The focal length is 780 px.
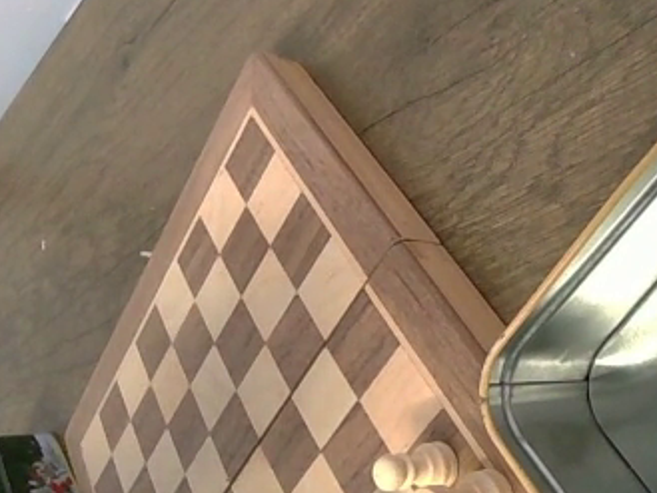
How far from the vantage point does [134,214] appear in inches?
20.31

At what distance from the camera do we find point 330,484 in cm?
30.0

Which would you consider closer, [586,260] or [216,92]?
[586,260]

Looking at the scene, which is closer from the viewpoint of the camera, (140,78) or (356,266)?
(356,266)

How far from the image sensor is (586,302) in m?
0.205

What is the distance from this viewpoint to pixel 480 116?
293mm

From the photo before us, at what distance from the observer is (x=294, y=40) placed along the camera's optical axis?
0.394 m

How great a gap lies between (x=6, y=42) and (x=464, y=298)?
583mm

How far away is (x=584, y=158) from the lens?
0.836 ft

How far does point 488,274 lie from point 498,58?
8.1 centimetres

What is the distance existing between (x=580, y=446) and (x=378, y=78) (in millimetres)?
188

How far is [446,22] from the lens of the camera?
31.1 cm

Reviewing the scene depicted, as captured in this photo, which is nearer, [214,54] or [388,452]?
[388,452]

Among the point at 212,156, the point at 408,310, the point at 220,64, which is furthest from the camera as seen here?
the point at 220,64

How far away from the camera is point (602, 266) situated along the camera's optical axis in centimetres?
19.6

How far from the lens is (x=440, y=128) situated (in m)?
0.308

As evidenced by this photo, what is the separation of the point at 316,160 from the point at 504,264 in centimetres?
9.4

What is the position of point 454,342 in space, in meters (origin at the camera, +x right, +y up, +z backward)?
(0.042, -0.032, -0.258)

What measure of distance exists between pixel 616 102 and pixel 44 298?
0.501m

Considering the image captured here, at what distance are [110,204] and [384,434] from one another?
32.9 centimetres

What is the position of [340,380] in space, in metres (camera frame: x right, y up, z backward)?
(0.005, -0.052, -0.301)

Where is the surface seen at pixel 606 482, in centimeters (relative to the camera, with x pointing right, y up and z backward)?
(7.6, -6.4, -20.6)

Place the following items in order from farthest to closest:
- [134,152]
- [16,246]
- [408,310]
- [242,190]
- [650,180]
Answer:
[16,246]
[134,152]
[242,190]
[408,310]
[650,180]
